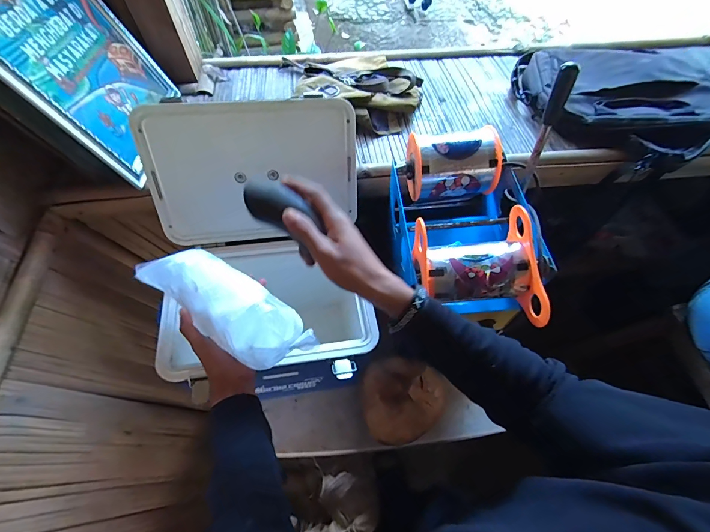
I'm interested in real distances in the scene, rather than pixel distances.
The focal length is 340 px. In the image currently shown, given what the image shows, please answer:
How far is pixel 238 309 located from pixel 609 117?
83.6cm

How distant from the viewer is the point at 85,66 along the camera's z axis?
61.0 centimetres

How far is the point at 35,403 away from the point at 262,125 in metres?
0.609

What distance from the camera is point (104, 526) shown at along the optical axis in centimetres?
63.4

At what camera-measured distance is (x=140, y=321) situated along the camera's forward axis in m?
0.789

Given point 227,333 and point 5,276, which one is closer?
point 227,333

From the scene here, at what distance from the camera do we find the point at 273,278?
2.822 feet

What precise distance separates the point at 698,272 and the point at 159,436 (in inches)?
64.91

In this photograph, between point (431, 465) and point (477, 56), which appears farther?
point (431, 465)

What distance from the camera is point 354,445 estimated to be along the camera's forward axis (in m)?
0.774

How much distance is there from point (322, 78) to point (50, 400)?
846mm

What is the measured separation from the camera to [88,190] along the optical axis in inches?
25.91

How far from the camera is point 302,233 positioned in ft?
1.143

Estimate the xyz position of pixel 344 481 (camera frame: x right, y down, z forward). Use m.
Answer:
(-0.034, 0.689, 1.076)

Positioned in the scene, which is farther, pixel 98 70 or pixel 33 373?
pixel 98 70

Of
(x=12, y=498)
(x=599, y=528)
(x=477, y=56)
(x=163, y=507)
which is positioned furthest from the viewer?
(x=477, y=56)

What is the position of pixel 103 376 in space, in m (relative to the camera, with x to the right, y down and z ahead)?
(-0.510, 0.224, 0.684)

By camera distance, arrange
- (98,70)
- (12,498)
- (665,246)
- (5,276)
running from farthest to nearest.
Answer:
(665,246) > (98,70) > (5,276) > (12,498)

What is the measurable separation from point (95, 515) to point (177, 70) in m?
0.970

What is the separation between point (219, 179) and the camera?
62.5 centimetres

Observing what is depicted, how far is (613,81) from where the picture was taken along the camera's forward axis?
0.774 meters

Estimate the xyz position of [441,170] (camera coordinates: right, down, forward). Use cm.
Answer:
(14.6, -16.2, 57.1)

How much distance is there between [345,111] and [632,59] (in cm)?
70.3
